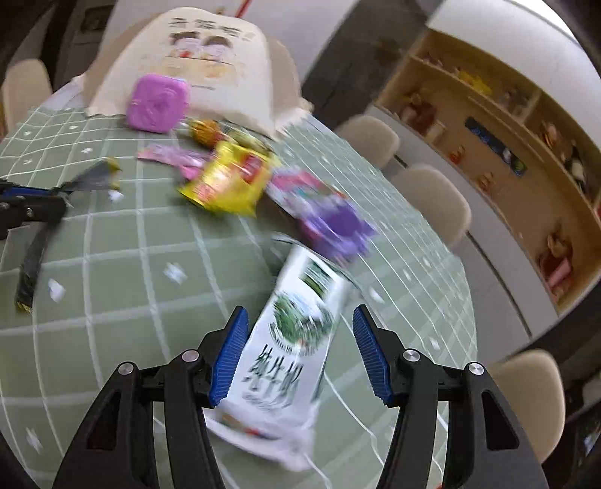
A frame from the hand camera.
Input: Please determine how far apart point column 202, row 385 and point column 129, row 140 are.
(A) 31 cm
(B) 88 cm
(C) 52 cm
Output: A
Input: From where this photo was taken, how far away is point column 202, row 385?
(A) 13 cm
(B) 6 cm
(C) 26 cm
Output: B
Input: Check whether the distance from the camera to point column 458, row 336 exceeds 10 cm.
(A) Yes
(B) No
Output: A
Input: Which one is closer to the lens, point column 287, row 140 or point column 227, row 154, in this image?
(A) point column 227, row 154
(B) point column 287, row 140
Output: A
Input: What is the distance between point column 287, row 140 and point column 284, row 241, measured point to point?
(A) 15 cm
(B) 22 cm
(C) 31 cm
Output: C
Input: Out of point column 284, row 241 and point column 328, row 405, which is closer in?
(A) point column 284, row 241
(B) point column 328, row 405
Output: B
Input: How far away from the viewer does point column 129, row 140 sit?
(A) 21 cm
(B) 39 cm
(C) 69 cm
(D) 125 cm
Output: A
